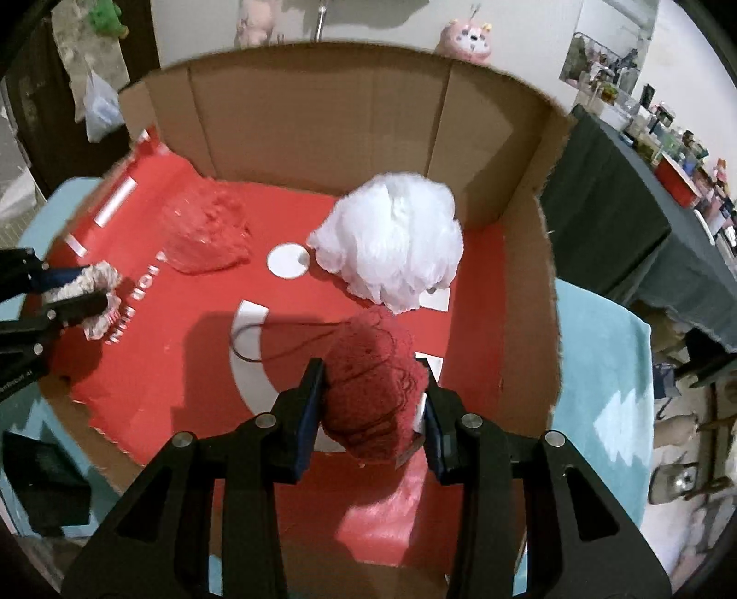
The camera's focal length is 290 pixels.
Q: will need to grip the dark red plush, how wide is it
Roughly is fine. Tell me briefly.
A: About 0.04 metres, judging by the image.
Q: nearer the camera? the white fluffy puff or the dark red plush
Tell me briefly.
A: The dark red plush is in front.
